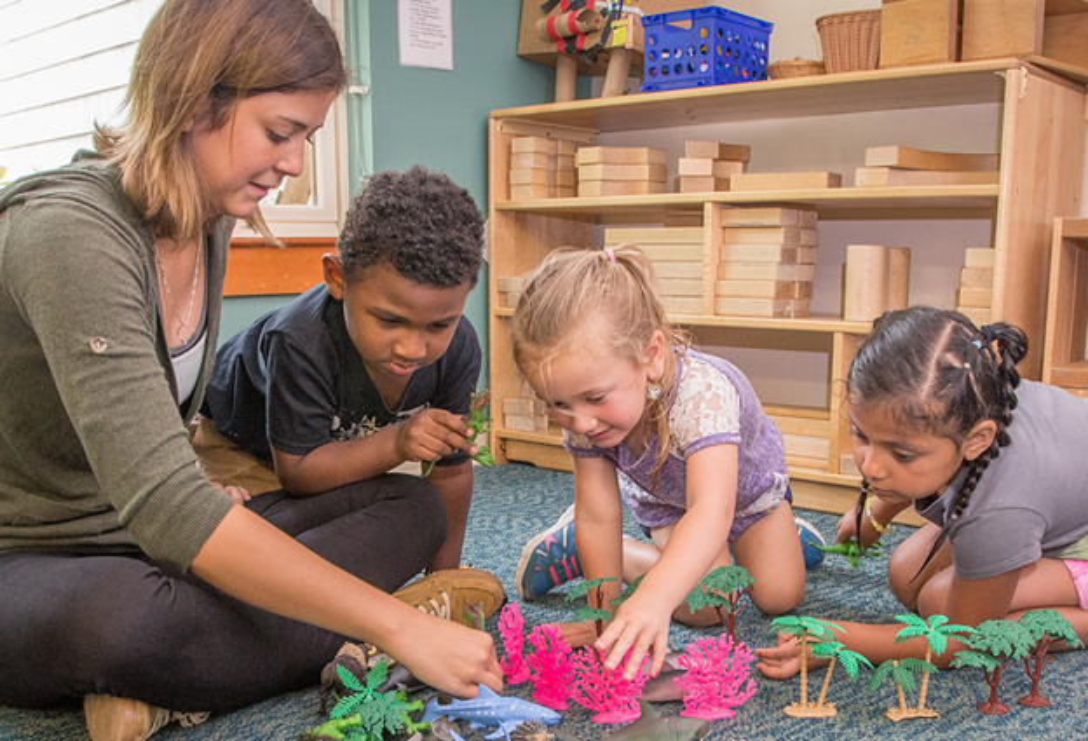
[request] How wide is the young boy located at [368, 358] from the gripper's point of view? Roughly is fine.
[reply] Roughly 1ft.
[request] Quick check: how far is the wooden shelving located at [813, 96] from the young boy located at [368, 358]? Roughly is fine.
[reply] Roughly 4ft.
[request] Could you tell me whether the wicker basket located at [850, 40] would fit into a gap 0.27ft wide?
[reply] No.
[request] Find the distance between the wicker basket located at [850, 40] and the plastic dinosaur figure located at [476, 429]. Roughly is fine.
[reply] Roughly 4ft.
